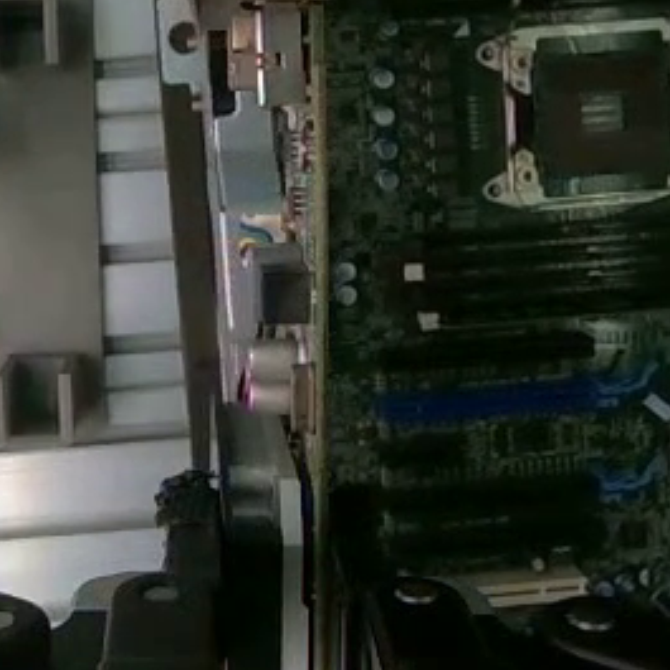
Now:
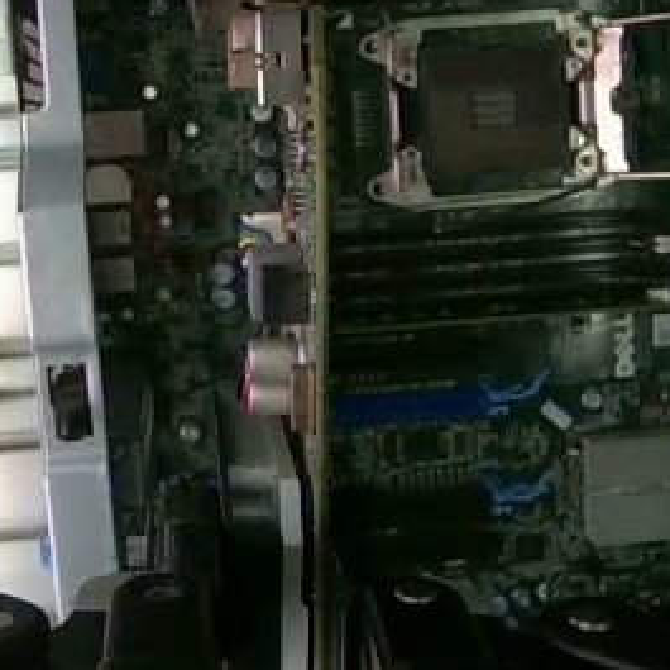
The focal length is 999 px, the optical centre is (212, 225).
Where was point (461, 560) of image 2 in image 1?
[567, 546]
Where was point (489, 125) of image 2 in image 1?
[598, 129]
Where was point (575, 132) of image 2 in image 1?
out of view
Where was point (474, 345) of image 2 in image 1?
[582, 340]
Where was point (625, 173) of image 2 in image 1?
out of view
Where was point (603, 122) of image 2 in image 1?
out of view
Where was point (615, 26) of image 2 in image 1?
out of view
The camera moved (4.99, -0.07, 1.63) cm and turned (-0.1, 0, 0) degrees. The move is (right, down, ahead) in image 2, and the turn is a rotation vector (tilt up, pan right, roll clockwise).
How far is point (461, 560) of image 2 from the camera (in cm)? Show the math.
Match in image 1: (567, 546)
Lens distortion: small
Without the rotation = (567, 546) rotated by (0.1, 0, 0) degrees = (567, 544)
Parallax in x = 567 - 461 = 106 px
Pixels from centre = 567 - 212 = 355 px
Depth = (focal length * move right - pixels from centre * move ahead) / parallax = (999 * 4.99 - 355 * 1.63) / 106 = (4985.01 - 578.65) / 106 = 4406.36 / 106 = 41.6 cm
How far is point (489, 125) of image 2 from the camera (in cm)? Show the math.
Match in image 1: (598, 129)
Lens distortion: small
Without the rotation = (598, 129) rotated by (0.1, 0, 0) degrees = (598, 127)
Parallax in x = 598 - 489 = 109 px
Pixels from centre = 598 - 212 = 386 px
Depth = (focal length * move right - pixels from centre * move ahead) / parallax = (999 * 4.99 - 386 * 1.63) / 109 = (4985.01 - 629.18) / 109 = 4355.83 / 109 = 40.0 cm
